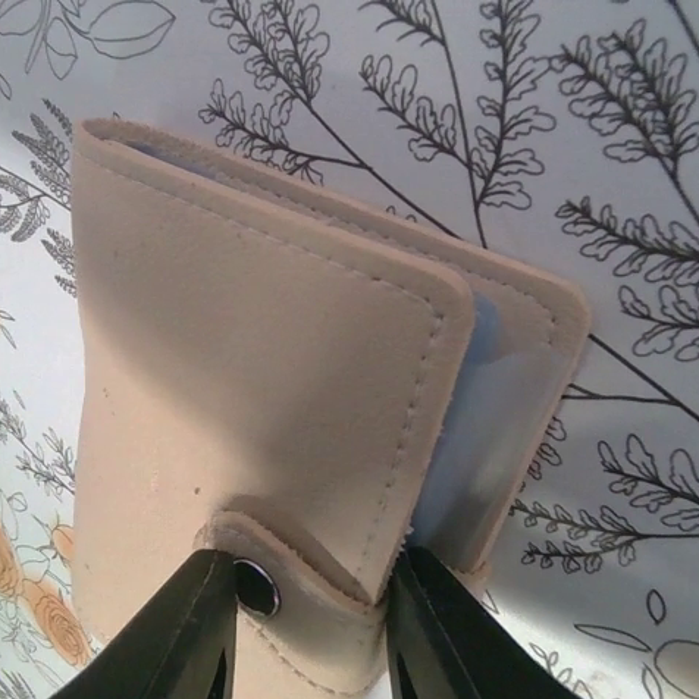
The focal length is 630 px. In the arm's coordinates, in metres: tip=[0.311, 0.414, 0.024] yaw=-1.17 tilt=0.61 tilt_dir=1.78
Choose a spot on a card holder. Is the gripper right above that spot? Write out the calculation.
Card holder: pixel (279, 304)
Where the gripper would land: (319, 582)
Error right in the image ≈ -0.001 m
Error up in the image ≈ 0.044 m
Image right, in the arm's axes = (cos(yaw), sin(yaw)) = (cos(-1.17), sin(-1.17)) = (0.390, -0.921)
Image up, in the arm's axes = (-sin(yaw), cos(yaw)) = (0.921, 0.390)
Move = error right × image right + error up × image up = -0.001 × (0.390, -0.921) + 0.044 × (0.921, 0.390) = (0.040, 0.018) m
Goal = tip + move = (0.311, 0.414) + (0.040, 0.018) = (0.351, 0.432) m
Length of the move = √(0.040² + 0.018²) = 0.044 m
Lined up (within 0.02 m)? 0.044 ≥ 0.02, so no
